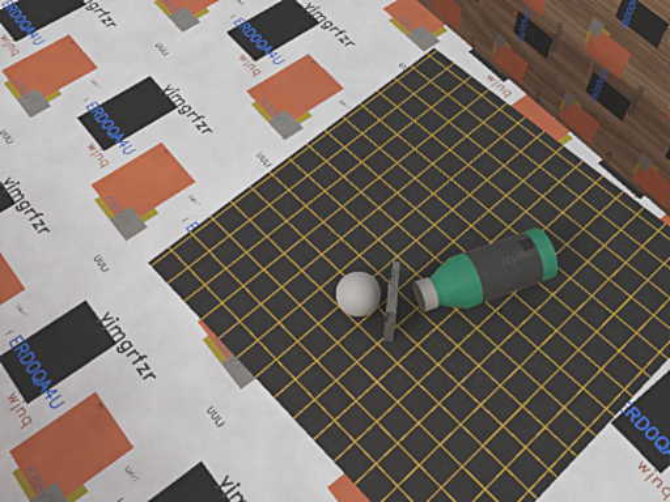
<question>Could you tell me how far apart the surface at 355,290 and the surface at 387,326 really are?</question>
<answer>~4.5 cm.</answer>
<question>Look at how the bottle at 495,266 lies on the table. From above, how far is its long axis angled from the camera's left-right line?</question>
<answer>~21 deg.</answer>
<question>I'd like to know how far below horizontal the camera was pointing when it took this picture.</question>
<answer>~61 deg.</answer>
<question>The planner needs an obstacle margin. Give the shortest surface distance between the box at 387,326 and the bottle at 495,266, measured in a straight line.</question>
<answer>~1.5 cm.</answer>
